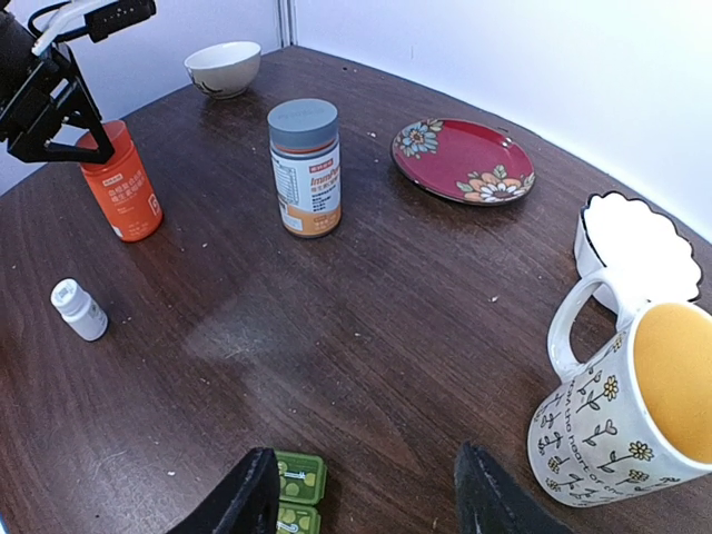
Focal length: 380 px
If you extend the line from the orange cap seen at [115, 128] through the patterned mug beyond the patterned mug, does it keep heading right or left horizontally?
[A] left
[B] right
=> B
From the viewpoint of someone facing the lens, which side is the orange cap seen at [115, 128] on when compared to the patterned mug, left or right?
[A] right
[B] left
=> A
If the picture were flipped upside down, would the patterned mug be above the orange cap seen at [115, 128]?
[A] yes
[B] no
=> A
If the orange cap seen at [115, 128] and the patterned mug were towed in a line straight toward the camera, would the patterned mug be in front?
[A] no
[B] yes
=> B
